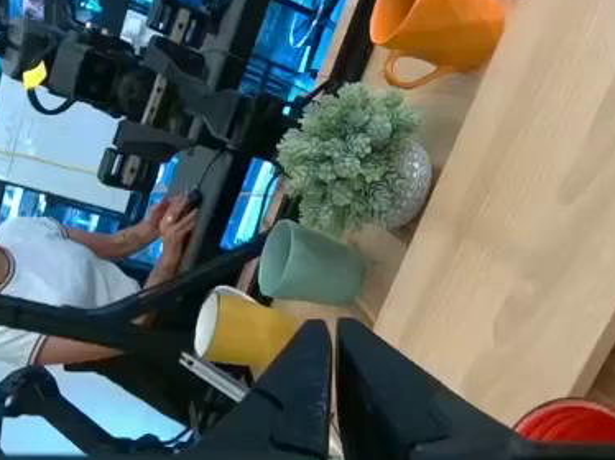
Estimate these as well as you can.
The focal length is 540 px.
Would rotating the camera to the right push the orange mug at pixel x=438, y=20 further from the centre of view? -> no
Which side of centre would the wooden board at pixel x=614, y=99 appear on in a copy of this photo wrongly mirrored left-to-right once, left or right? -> left
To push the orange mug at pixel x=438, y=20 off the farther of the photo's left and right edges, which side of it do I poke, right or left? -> right
